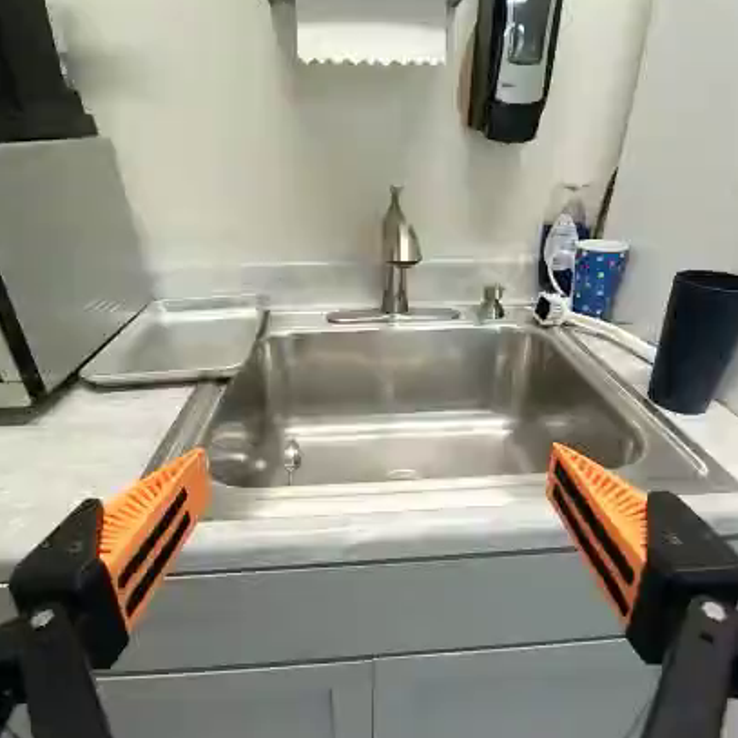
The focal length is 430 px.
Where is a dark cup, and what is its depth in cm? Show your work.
Pixel: (704, 341)
Opposite edges: (686, 413), (721, 271)
Apparent span = sqrt((721 - 686)**2 + (413 - 271)**2) = 146 px
Physical span ~ 18.4 cm
Depth = focal length * physical span / apparent span = 430 * 18.4 / 146 = 54.2 cm
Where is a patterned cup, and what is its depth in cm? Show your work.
Pixel: (597, 280)
Opposite edges: (574, 275), (621, 281)
Apparent span = sqrt((621 - 574)**2 + (281 - 275)**2) = 47 px
Physical span ~ 8.0 cm
Depth = focal length * physical span / apparent span = 430 * 8.0 / 47 = 73.2 cm
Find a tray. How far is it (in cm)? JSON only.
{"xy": [176, 345], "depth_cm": 72.6}
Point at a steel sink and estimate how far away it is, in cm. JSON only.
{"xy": [401, 423], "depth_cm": 85.7}
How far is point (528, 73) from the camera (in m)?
0.692
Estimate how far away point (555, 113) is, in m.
0.802
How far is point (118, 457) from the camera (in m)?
0.498
